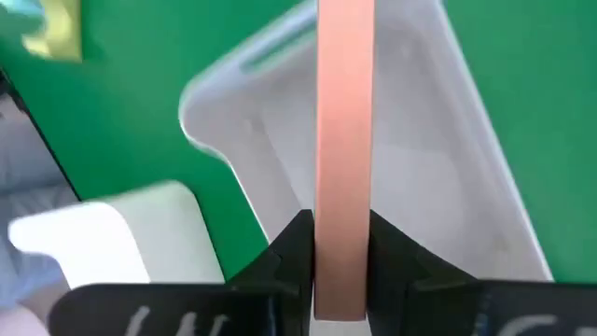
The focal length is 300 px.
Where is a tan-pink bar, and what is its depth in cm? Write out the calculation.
Position in the image: (347, 15)
Edge pixels: (317, 160), (369, 160)
Span in the image = 369 - 317 = 52 px
Physical span ~ 1.3 cm
Distance from the camera = focal length * physical span / span in the image = 300 * 1.3 / 52 = 7.5 cm
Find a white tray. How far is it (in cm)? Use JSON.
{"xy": [446, 196], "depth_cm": 20.3}
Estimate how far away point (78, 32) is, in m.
0.274
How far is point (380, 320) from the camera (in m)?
0.073
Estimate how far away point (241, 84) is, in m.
0.198
